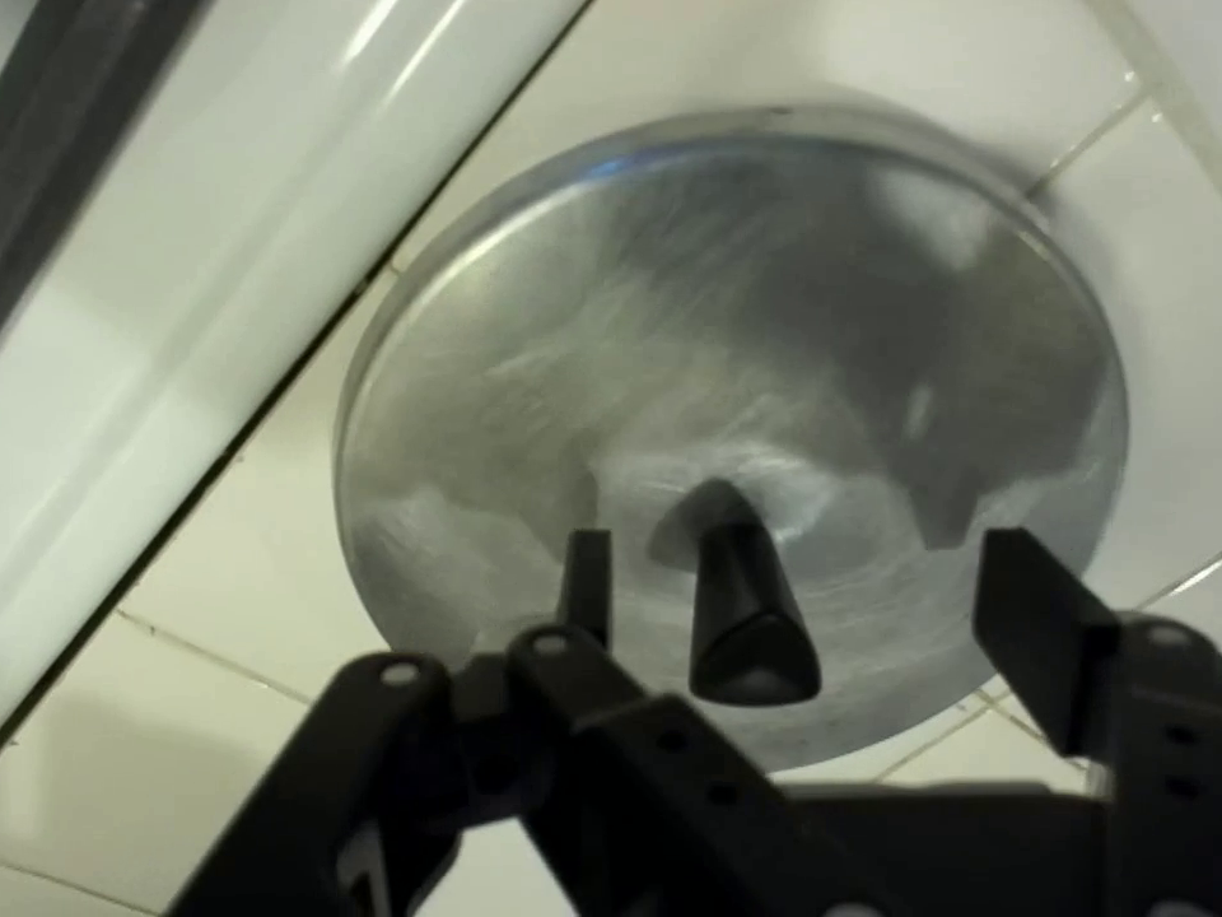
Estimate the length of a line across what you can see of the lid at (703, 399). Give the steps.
True span ≈ 14.3 cm
Opposite edges: (387, 297), (1102, 529)
Span in the image = √((1102 − 387)² + (529 − 297)²) = 752 px
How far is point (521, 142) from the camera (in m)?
0.164
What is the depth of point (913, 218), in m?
0.147
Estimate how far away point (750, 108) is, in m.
0.162
